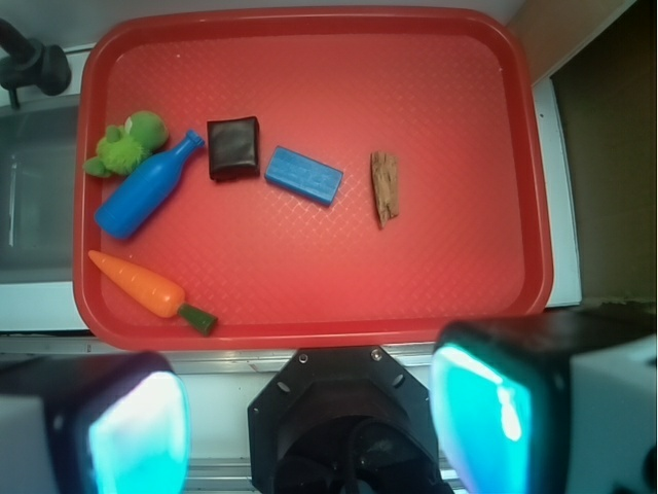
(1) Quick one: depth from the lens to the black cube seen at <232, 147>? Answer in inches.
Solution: Around 10.9 in
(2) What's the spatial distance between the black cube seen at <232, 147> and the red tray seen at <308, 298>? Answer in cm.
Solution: Around 14.1 cm
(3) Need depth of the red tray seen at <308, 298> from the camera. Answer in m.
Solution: Around 0.288 m
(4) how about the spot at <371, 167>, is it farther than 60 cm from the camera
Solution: No
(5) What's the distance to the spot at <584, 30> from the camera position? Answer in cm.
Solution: Around 23.2 cm
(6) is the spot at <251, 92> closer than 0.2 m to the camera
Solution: No
